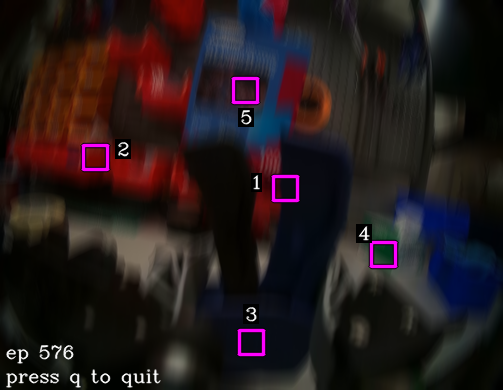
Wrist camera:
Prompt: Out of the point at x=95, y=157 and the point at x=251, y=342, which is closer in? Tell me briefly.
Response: That would be the point at x=251, y=342.

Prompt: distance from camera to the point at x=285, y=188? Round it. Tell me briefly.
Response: The depth is 3 inches.

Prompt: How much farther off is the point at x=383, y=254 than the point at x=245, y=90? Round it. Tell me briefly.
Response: 4 inches more distance.

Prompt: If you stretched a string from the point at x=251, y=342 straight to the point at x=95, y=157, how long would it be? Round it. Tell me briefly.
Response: approx 18 inches

